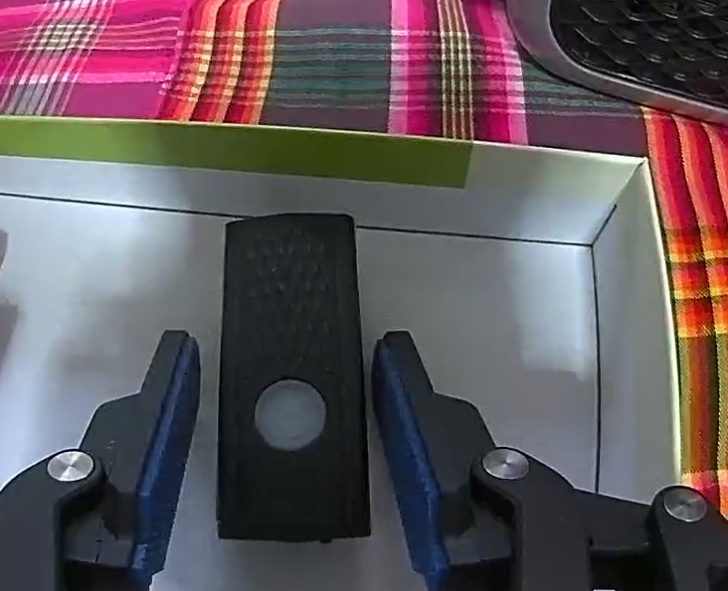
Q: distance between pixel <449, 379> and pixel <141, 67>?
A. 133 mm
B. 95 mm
A
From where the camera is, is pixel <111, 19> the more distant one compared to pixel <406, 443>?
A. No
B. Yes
B
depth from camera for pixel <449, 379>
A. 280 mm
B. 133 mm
B
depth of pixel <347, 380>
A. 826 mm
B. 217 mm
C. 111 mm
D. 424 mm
C
